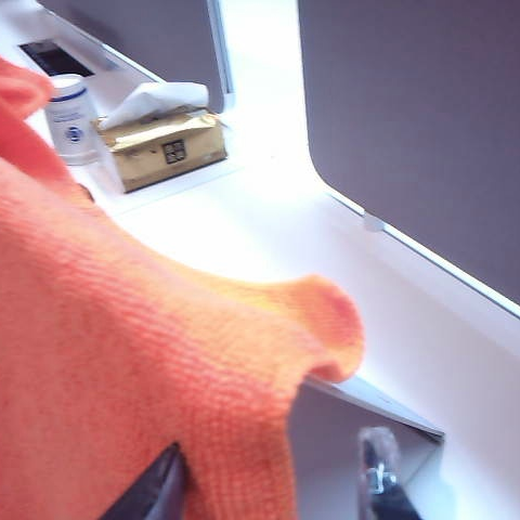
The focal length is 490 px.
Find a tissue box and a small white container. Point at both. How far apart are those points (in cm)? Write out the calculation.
Tissue box: pixel (164, 147), depth: about 57.2 cm
Small white container: pixel (72, 119), depth: about 61.3 cm
Difference in the image plane: about 13.3 cm
Depth difference = 61.3 - 57.2 = 4.1 cm
Total distance = sqrt(difference in the image plane^2 + depth difference^2) = sqrt(13.3^2 + 4.1^2) = 13.9 cm
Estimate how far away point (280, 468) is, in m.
0.09
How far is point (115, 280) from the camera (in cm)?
11.1
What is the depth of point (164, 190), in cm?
58.1
